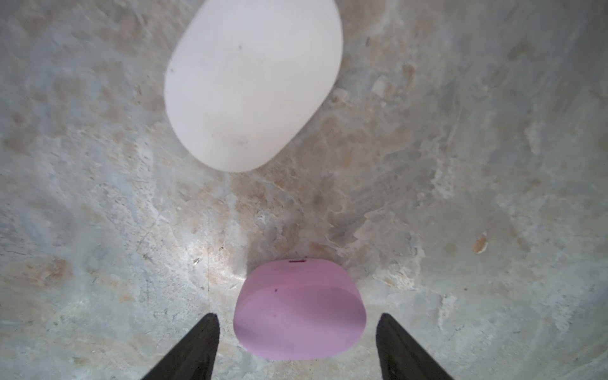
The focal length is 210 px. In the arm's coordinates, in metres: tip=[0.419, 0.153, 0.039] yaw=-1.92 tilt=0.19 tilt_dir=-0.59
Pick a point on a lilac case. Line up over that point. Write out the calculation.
Lilac case: pixel (296, 332)
Spot straight below the gripper: (295, 323)
Offset right in the image ~ 0.000 m
Offset up in the image ~ -0.001 m
Image right, in the arm's axes = (cos(yaw), sin(yaw)) = (cos(-1.92), sin(-1.92)) = (-0.342, -0.940)
Image up, in the arm's axes = (-sin(yaw), cos(yaw)) = (0.940, -0.342)
Move = offset right * image right + offset up * image up = 0.000 * (-0.342, -0.940) + (-0.001) * (0.940, -0.342) = (-0.001, 0.000) m
Target = tip + move = (0.419, 0.153) + (-0.001, 0.000) = (0.418, 0.153) m
Length of the move = sqrt((-0.001)**2 + 0.000**2) = 0.001 m
Lined up before the move (within 0.02 m)? 0.001 < 0.02, so yes
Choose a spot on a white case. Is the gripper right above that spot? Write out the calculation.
White case: pixel (253, 85)
Spot straight below the gripper: (295, 323)
Offset right in the image ~ -0.014 m
Offset up in the image ~ 0.089 m
Image right, in the arm's axes = (cos(yaw), sin(yaw)) = (cos(-1.92), sin(-1.92)) = (-0.342, -0.940)
Image up, in the arm's axes = (-sin(yaw), cos(yaw)) = (0.940, -0.342)
Move = offset right * image right + offset up * image up = -0.014 * (-0.342, -0.940) + 0.089 * (0.940, -0.342) = (0.088, -0.017) m
Target = tip + move = (0.419, 0.153) + (0.088, -0.017) = (0.507, 0.136) m
Length of the move = sqrt(0.088**2 + (-0.017)**2) = 0.090 m
Lined up (within 0.02 m)? 0.090 >= 0.02, so no
